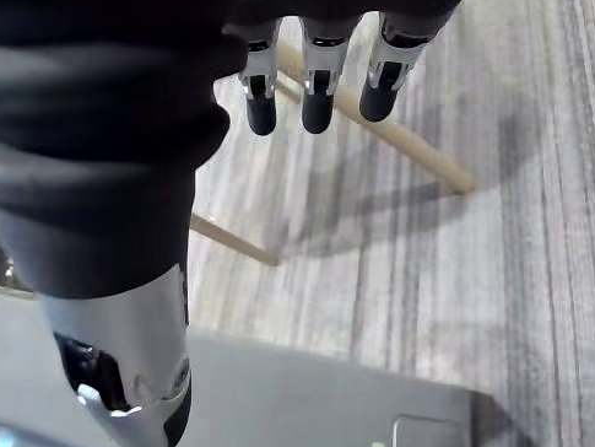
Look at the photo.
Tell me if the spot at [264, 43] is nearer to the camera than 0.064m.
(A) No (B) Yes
(A) No

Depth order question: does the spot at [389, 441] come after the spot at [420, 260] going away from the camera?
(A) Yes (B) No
(B) No

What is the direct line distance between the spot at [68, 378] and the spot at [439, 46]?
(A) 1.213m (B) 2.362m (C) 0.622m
(C) 0.622m

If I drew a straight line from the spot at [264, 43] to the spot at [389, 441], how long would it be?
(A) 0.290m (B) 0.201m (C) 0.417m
(A) 0.290m

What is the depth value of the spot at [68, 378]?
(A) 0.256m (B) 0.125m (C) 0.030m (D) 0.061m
(D) 0.061m

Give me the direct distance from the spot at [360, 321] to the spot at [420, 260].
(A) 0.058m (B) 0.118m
(B) 0.118m

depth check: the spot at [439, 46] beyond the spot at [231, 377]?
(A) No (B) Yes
(B) Yes

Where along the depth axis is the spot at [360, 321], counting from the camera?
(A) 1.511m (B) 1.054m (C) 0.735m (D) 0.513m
(D) 0.513m

